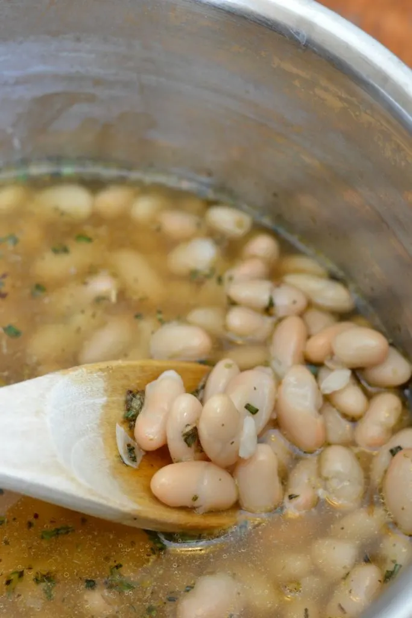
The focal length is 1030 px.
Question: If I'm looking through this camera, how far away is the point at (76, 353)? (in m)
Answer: It's about 0.193 metres away.

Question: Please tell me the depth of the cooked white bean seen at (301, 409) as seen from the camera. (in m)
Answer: About 0.178 metres from the camera.

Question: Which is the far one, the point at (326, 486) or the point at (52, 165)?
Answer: The point at (52, 165), it's more distant.

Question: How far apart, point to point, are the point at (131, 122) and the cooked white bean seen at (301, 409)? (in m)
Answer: About 0.073 metres, straight-line.

